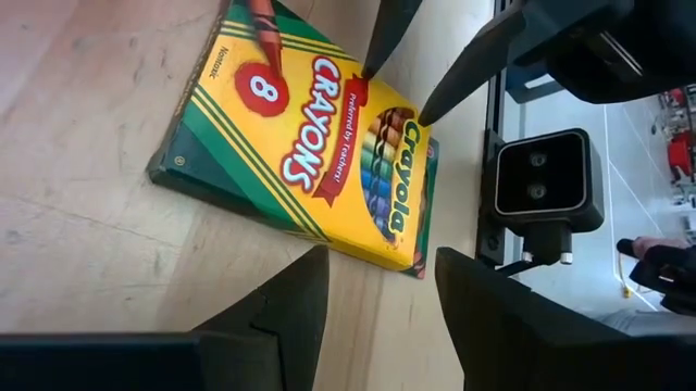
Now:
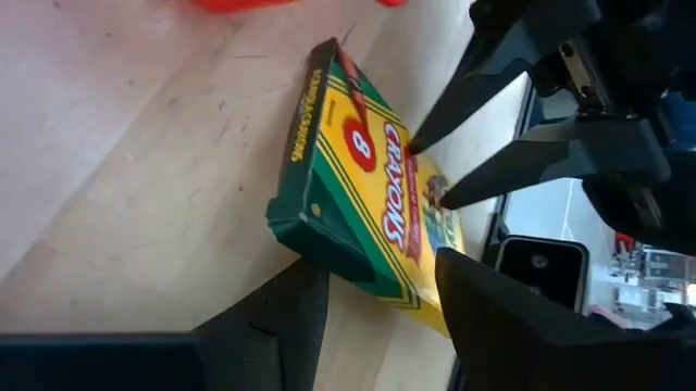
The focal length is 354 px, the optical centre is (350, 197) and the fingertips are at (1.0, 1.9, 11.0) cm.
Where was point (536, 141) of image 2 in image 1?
[495, 27]
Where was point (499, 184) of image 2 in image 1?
[465, 82]
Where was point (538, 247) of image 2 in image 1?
[535, 145]
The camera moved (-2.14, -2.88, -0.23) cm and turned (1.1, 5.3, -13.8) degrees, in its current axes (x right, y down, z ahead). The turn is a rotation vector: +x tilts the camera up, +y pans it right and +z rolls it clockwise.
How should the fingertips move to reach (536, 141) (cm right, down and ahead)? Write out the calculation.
Match in image 1: (495, 27)
Lens distortion: small
Without the rotation = (495, 27) rotated by (-1.1, -5.3, 13.8) degrees = (491, 75)
Shift in y = 75 - 141 = -66 px
Pixels from centre = 75 - 197 = -122 px
Depth = (focal length · move down - pixels from centre · move ahead) / shift = (354 · (-2.88) - (-122) · (-0.23)) / (-66) = (-1019.52 - 28.06) / (-66) = -1047.58 / (-66) = 15.9 cm
Right of the camera = (x - centre x) · depth / focal length = (536 - 350) · 15.9 / 354 = 8.4 cm
Down from the camera = (y - centre y) · depth / focal length = (141 - 197) · 15.9 / 354 = -2.5 cm
From the fingertips = (right, down, depth) - fingertips = (8.4, -2.5, 15.9) - (1.0, 1.9, 11.0) = (7.4, -4.4, 4.9) cm
Between the fingers? no
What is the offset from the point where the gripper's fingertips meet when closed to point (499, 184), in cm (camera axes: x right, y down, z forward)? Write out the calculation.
Match in image 1: (465, 82)
Lens distortion: small
Without the rotation = (465, 82) rotated by (-1.1, -5.3, 13.8) degrees = (452, 118)
Shift in y = 118 - 184 = -66 px
Pixels from centre = 118 - 197 = -79 px
Depth = (focal length · move down - pixels from centre · move ahead) / shift = (354 · (-2.88) - (-79) · (-0.23)) / (-66) = (-1019.52 - 18.17) / (-66) = -1037.69 / (-66) = 15.7 cm
Right of the camera = (x - centre x) · depth / focal length = (499 - 350) · 15.7 / 354 = 6.6 cm
Down from the camera = (y - centre y) · depth / focal length = (184 - 197) · 15.7 / 354 = -0.6 cm
From the fingertips = (right, down, depth) - fingertips = (6.6, -0.6, 15.7) - (1.0, 1.9, 11.0) = (5.6, -2.5, 4.7) cm
Between the fingers? no
